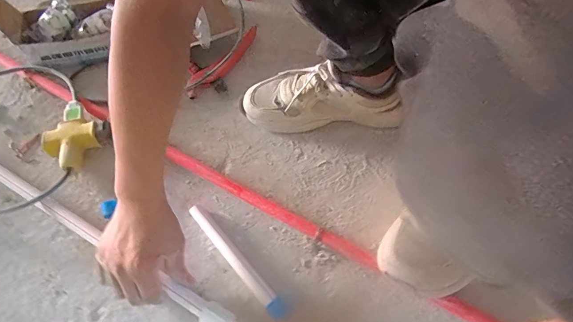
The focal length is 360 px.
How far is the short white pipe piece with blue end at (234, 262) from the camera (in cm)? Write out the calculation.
Edges: (194, 205), (283, 317)
Real span ~ 19.7 cm
Apparent span = sqrt((283 - 194)**2 + (317 - 205)**2) = 143 px
Distance from the camera = focal length * real span / apparent span = 360 * 19.7 / 143 = 49.6 cm
